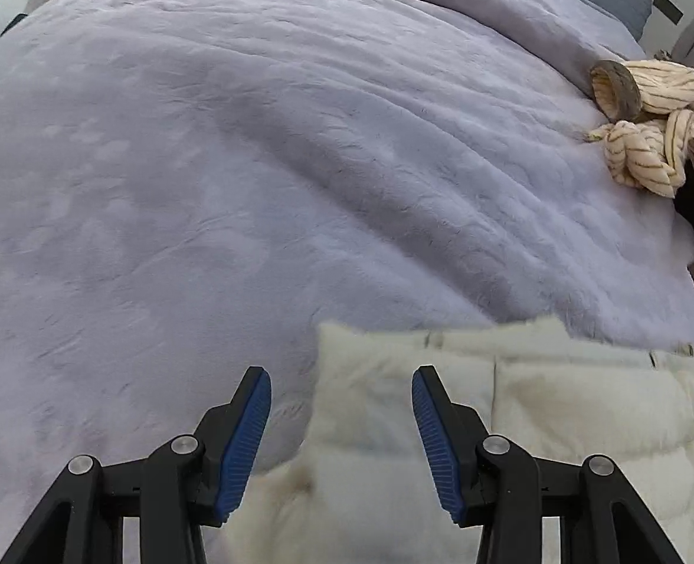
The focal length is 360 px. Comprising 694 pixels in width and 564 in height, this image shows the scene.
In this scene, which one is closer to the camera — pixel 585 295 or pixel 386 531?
pixel 386 531

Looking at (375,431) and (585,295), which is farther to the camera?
(585,295)

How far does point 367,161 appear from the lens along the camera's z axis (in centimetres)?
23.5

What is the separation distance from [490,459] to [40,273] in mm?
250

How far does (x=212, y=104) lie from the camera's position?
248mm

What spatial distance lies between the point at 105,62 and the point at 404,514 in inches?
18.26

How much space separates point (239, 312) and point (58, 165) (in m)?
0.20

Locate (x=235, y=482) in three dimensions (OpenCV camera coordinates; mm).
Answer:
(-26, 48, 74)

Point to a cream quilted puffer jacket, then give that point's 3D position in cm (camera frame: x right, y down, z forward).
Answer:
(543, 428), at (10.6, 7.8, 16.3)

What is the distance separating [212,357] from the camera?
16.9cm

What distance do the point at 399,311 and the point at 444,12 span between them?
550 mm

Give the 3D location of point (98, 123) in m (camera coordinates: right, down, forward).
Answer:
(-0.211, -0.135, 0.234)

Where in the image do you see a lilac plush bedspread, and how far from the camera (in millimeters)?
(220, 173), 226 millimeters

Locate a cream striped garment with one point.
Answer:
(691,144)

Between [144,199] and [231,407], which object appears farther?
[144,199]

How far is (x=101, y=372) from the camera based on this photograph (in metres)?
0.15

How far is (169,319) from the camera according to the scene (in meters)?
0.17

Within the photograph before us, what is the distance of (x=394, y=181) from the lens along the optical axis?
233mm

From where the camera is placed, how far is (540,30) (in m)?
0.42

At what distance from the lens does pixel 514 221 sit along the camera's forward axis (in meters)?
0.24
